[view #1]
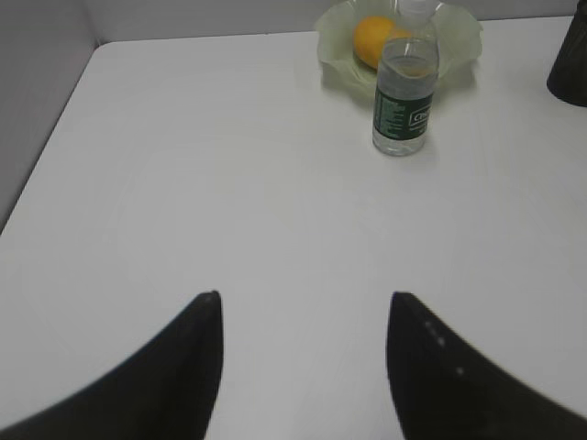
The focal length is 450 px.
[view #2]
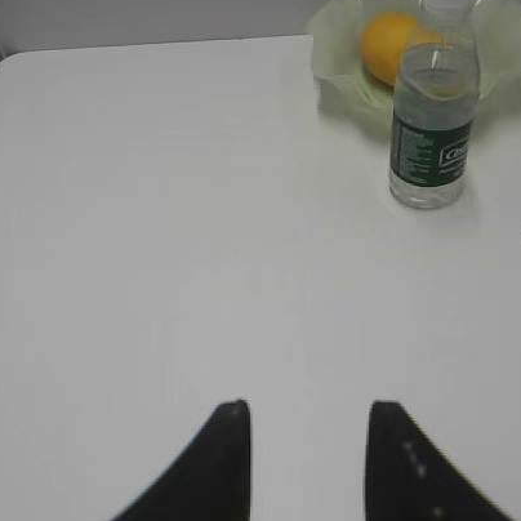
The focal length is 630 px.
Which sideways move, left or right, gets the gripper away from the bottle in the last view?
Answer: left
